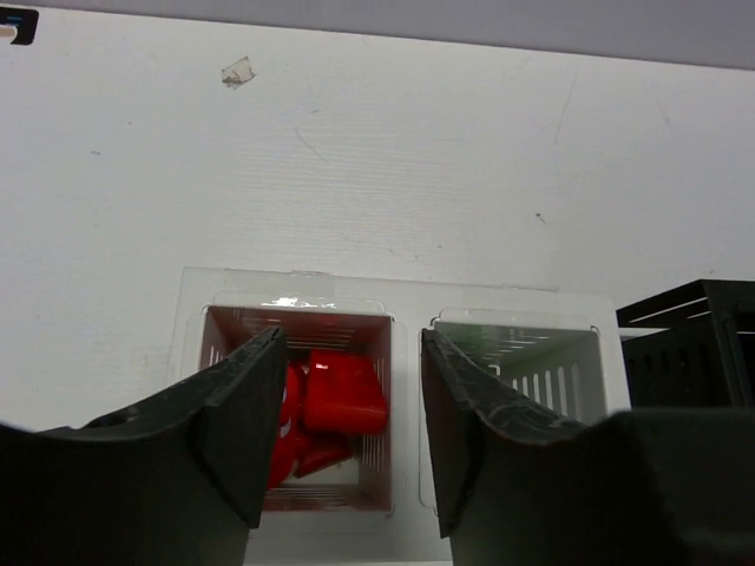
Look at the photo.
<question>Suppose the right side of the image were blacked out. Would the part of the white container at pixel (549, 342) be hidden?</question>
<answer>yes</answer>
<question>Which side of the frame should the arm head for if it wants to touch the black container at pixel (696, 362): right or left?</question>
<answer>right</answer>
